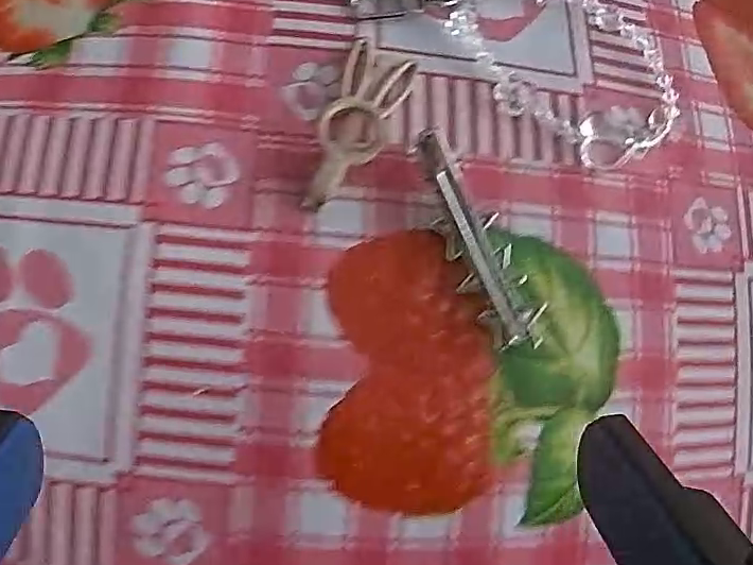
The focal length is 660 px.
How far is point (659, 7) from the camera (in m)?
0.202
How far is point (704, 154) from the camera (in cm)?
18.8
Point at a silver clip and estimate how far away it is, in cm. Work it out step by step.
Pixel: (510, 317)
Opposite edges: (417, 137), (523, 343)
Span in pixels = √((523 − 417)² + (343 − 137)²) = 232 px
Physical span ≈ 6.3 cm
Depth = focal length × physical span ÷ span in pixels = 660 × 6.3 ÷ 232 = 17.9 cm
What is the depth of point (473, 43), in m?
0.190
